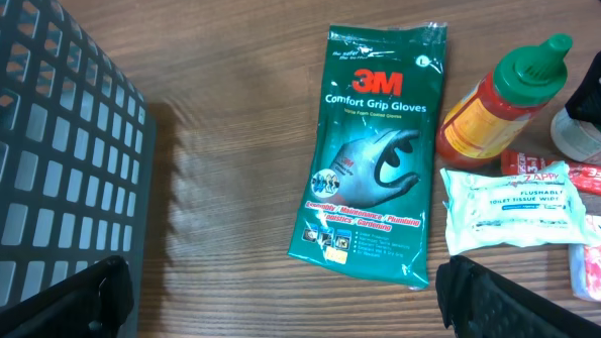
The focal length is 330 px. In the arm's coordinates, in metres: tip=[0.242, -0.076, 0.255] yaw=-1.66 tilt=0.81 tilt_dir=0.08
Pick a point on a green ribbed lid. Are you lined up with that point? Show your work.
Green ribbed lid: at (529, 75)
Spot straight below the gripper: (333, 271)
Gap right in the picture ≈ 0.141 m
Gap up in the picture ≈ 0.122 m
Picture right, in the arm's axes = (cos(yaw), sin(yaw)) = (cos(-1.66), sin(-1.66)) = (-0.089, -0.996)
Picture up, in the arm's axes = (-sin(yaw), cos(yaw)) = (0.996, -0.089)
Move = gap right × picture right + gap up × picture up = 0.141 × (-0.089, -0.996) + 0.122 × (0.996, -0.089) = (0.109, -0.151) m
Goal = tip + move = (0.242, -0.076) + (0.109, -0.151) = (0.351, -0.227) m
Length of the move = √(0.109² + (-0.151)²) = 0.186 m
Lined up (within 0.02 m)? 0.186 ≥ 0.02, so no
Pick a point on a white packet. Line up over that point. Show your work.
White packet: at (521, 211)
Spot straight below the gripper: (333, 271)
Gap right in the picture ≈ 0.175 m
Gap up in the picture ≈ 0.052 m
Picture right, in the arm's axes = (cos(yaw), sin(yaw)) = (cos(-1.66), sin(-1.66)) = (-0.089, -0.996)
Picture up, in the arm's axes = (-sin(yaw), cos(yaw)) = (0.996, -0.089)
Move = gap right × picture right + gap up × picture up = 0.175 × (-0.089, -0.996) + 0.052 × (0.996, -0.089) = (0.036, -0.179) m
Goal = tip + move = (0.242, -0.076) + (0.036, -0.179) = (0.278, -0.255) m
Length of the move = √(0.036² + (-0.179)²) = 0.183 m
Lined up to begin with (within 0.02 m)? 0.183 ≥ 0.02, so no
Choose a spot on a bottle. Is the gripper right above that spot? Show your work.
Bottle: at (485, 121)
Spot straight below the gripper: (333, 271)
Gap right in the picture ≈ 0.130 m
Gap up in the picture ≈ 0.113 m
Picture right, in the arm's axes = (cos(yaw), sin(yaw)) = (cos(-1.66), sin(-1.66)) = (-0.089, -0.996)
Picture up, in the arm's axes = (-sin(yaw), cos(yaw)) = (0.996, -0.089)
Move = gap right × picture right + gap up × picture up = 0.130 × (-0.089, -0.996) + 0.113 × (0.996, -0.089) = (0.101, -0.140) m
Goal = tip + move = (0.242, -0.076) + (0.101, -0.140) = (0.343, -0.216) m
Length of the move = √(0.101² + (-0.140)²) = 0.173 m
Lined up (within 0.02 m)? 0.173 ≥ 0.02, so no
